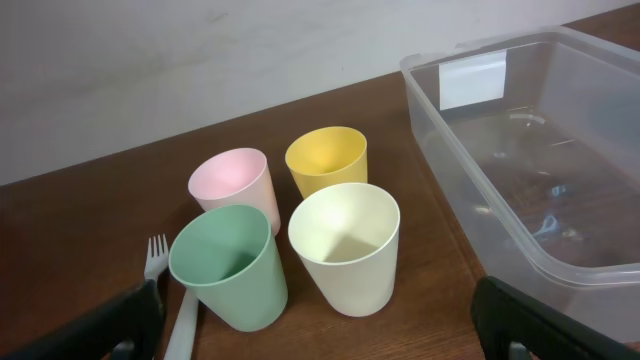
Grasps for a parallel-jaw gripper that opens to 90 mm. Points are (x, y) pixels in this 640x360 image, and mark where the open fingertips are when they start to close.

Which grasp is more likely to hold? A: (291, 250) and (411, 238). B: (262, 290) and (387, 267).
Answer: A

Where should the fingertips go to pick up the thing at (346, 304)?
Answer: [[290, 260], [409, 231]]

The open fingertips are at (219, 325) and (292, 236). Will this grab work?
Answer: No

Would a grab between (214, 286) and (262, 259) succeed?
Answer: No

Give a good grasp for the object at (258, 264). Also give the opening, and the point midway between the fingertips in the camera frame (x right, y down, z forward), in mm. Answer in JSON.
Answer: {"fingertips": [[179, 298], [282, 231]], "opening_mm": 90, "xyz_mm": [-69, 64, 252]}

